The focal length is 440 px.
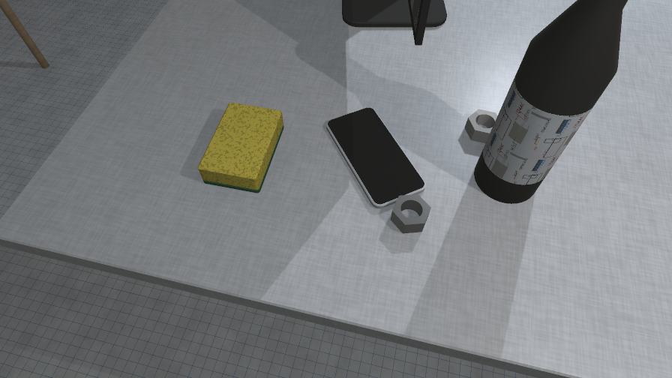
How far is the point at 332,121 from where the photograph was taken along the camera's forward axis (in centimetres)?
58.6

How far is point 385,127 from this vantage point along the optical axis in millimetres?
580

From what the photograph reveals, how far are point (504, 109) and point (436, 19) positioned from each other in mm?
319

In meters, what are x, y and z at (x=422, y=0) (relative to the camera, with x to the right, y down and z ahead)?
(0.092, -0.201, 0.471)

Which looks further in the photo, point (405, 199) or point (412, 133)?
point (412, 133)

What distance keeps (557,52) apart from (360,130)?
26.2 cm

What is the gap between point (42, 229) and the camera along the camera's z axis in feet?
1.653

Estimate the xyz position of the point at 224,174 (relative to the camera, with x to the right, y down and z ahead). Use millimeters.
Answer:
(-129, -17, 512)

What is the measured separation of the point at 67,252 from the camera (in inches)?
19.21

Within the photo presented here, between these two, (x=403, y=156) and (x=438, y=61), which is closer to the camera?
(x=403, y=156)

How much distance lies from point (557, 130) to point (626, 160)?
8.55 inches

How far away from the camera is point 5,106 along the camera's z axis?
1.611m

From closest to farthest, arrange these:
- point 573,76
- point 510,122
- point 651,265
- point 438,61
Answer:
1. point 573,76
2. point 510,122
3. point 651,265
4. point 438,61

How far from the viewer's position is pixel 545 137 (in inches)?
16.78

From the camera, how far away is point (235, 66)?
25.91 inches

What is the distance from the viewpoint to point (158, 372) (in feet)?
3.618

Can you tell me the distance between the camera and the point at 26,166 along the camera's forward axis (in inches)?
57.38

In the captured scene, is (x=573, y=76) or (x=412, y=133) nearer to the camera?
(x=573, y=76)

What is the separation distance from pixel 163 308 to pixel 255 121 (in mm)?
841

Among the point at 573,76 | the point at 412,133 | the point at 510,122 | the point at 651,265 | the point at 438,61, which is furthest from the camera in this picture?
the point at 438,61

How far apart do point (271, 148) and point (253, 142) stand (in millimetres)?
25

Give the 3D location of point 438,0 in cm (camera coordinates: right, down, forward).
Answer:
(17.0, -31.4, 73.6)

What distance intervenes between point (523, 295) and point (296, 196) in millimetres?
271
